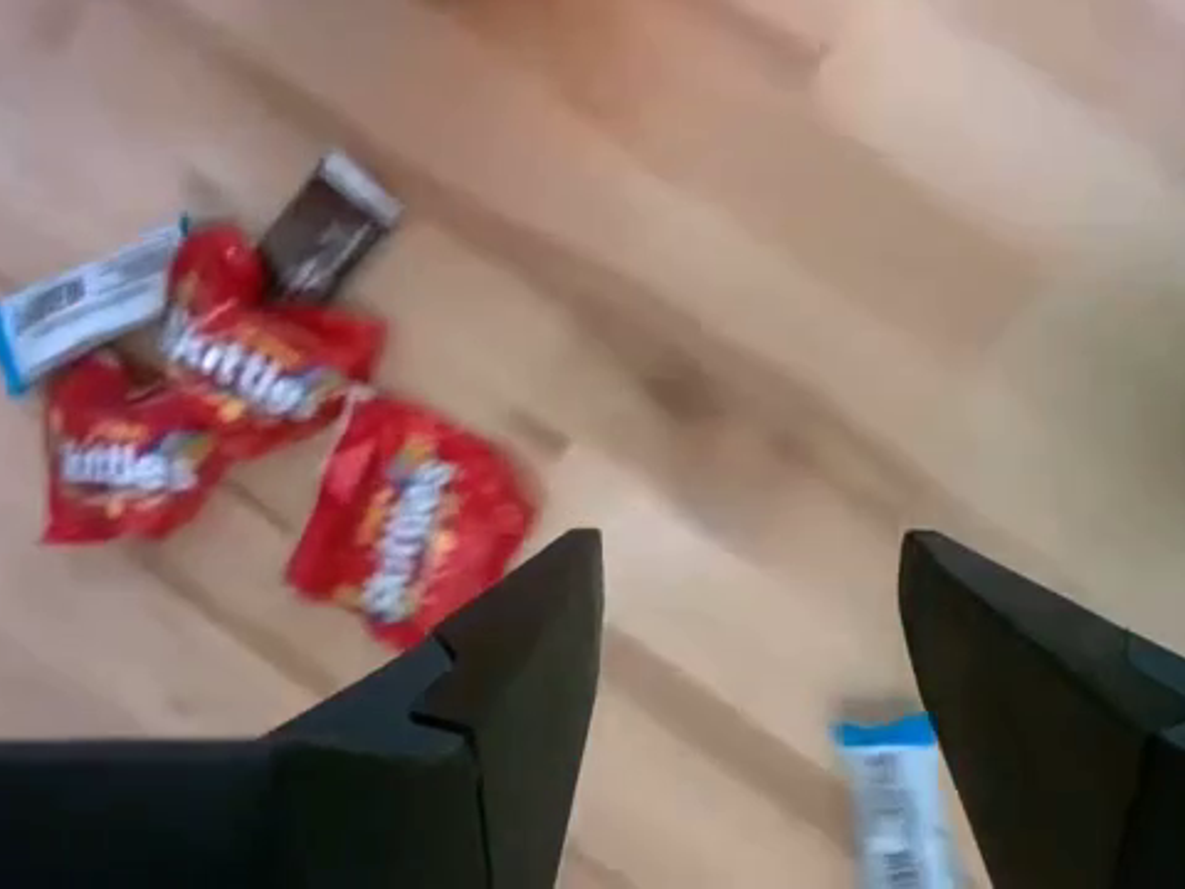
Operator: Which lateral direction should the dark brown PayDay bar be displaced in so that it is horizontally centred in the frame, the camera remaining stationary?
Robot: right
Operator: Is the dark brown PayDay bar narrow enough for the jaws at an opening of 4.1 cm? (yes/no)
Robot: Yes.
Operator: Looking through the camera, how would the red packet seen at (418, 527) have to move, left/right, up/down and forward/back, to end up at the dark brown PayDay bar seen at (336, 221)? In cm, please.
Robot: left 2.5, up 10.1, back 0.6
